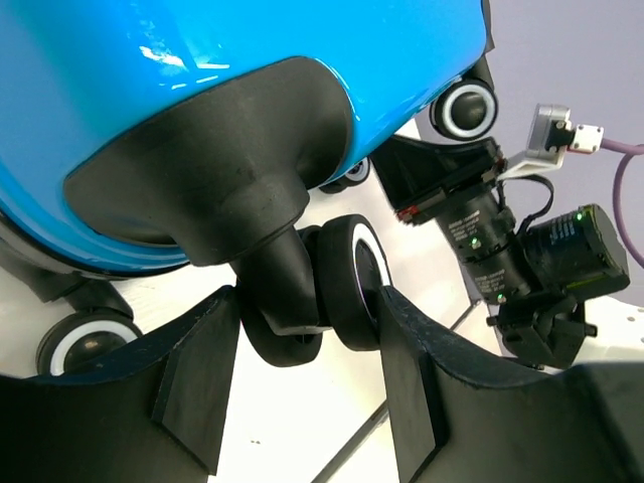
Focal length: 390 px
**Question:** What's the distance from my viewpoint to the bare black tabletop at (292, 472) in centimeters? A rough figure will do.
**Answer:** No bare black tabletop in this image

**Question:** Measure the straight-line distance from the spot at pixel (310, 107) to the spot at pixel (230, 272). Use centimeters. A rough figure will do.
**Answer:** 27 cm

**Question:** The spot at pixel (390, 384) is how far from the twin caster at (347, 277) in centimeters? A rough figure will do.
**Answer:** 4 cm

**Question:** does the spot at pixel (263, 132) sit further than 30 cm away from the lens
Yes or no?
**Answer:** No

